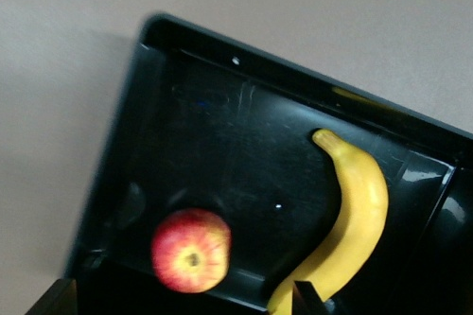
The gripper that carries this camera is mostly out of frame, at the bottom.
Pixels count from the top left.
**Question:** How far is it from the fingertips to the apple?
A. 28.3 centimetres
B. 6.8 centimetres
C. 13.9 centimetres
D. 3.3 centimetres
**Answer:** C

